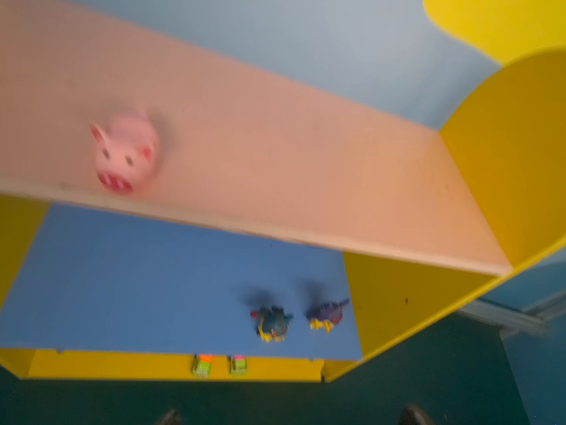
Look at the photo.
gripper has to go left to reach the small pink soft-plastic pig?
yep
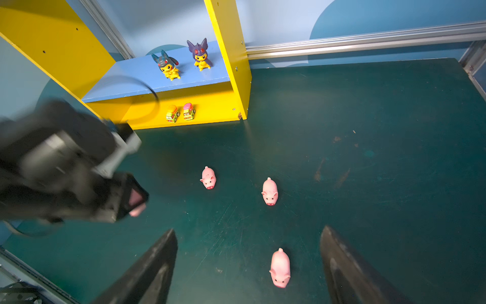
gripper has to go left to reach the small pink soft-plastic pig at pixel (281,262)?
nope
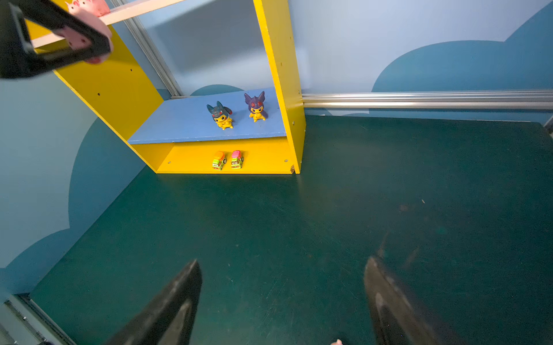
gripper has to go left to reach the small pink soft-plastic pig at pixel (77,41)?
yep
